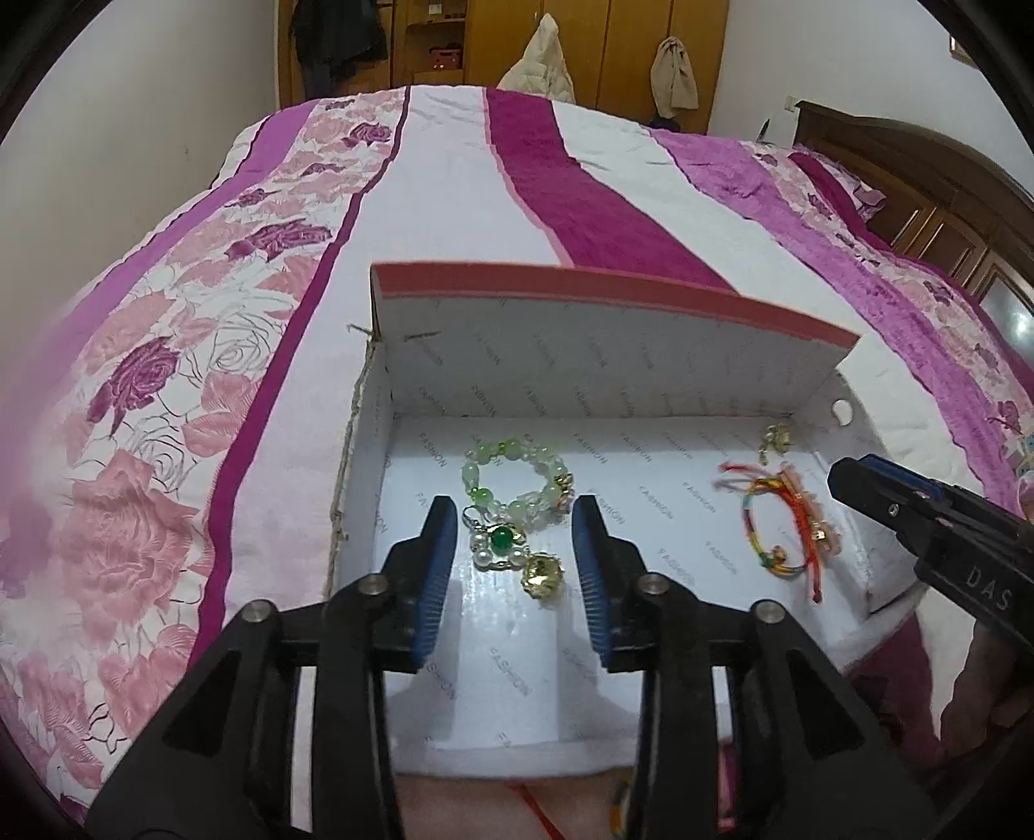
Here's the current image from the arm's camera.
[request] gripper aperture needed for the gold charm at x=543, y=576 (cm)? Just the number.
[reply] 1.6
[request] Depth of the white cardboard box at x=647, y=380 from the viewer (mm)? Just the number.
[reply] 197
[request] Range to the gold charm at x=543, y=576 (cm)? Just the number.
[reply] 14.4
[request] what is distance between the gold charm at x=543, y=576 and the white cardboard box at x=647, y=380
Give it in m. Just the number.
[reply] 0.112
